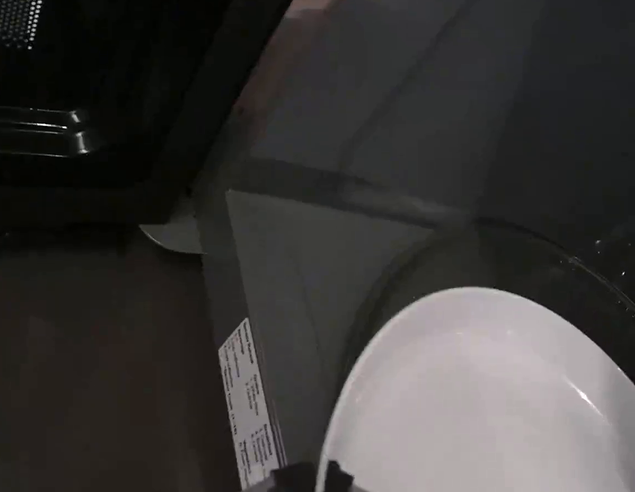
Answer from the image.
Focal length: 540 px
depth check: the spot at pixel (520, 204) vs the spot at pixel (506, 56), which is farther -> spot at pixel (520, 204)
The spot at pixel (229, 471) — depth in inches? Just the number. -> 7.6
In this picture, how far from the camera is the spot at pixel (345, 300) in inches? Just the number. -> 8.3
